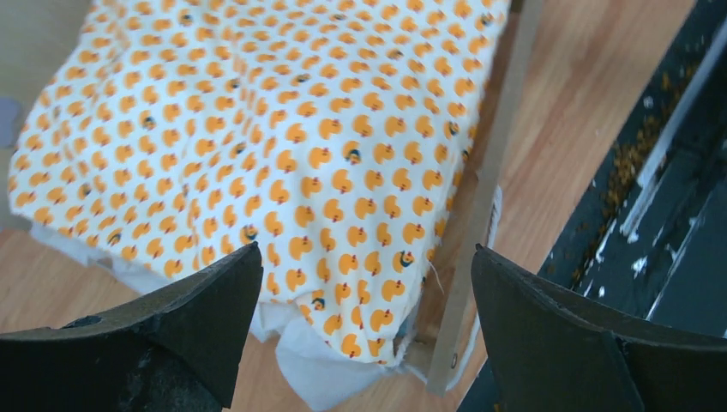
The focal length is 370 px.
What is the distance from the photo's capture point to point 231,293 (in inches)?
4.55

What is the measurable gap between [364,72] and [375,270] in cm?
15.2

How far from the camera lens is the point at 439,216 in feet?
0.931

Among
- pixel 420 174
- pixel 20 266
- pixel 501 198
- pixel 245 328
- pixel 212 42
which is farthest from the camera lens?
pixel 20 266

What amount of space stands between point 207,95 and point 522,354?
0.319 m

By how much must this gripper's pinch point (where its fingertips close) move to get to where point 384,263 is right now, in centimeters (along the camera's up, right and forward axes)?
(-2.1, 1.2, 11.4)

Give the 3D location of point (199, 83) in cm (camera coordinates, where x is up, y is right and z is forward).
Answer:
(11.1, -15.1, 32.5)

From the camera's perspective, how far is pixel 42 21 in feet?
1.306

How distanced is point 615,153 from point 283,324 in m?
0.385

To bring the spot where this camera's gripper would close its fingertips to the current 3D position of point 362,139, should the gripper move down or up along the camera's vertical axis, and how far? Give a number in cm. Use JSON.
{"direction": "up", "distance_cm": 6.7}

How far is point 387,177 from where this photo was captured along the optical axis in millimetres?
272

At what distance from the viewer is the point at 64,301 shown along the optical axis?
20.37 inches

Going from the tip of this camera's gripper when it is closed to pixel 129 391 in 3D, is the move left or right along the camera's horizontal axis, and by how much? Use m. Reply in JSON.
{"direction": "left", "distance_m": 0.042}

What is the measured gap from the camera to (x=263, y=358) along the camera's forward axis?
1.392 ft

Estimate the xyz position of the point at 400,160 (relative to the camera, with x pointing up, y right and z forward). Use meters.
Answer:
(0.037, 0.023, 0.276)

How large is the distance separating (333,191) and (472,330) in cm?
21.5

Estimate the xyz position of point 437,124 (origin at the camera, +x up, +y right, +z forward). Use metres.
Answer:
(0.065, 0.051, 0.283)

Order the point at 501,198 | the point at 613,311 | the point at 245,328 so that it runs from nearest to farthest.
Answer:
the point at 613,311, the point at 245,328, the point at 501,198

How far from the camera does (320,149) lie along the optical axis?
26.1cm

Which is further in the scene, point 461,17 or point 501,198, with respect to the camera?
point 501,198

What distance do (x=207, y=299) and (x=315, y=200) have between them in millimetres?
168

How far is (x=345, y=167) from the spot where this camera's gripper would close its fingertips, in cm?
12.1

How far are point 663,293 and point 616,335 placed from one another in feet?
1.179

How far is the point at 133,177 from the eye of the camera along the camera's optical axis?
33.3 cm

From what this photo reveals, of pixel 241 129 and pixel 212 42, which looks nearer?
pixel 241 129

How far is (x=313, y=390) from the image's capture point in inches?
11.48
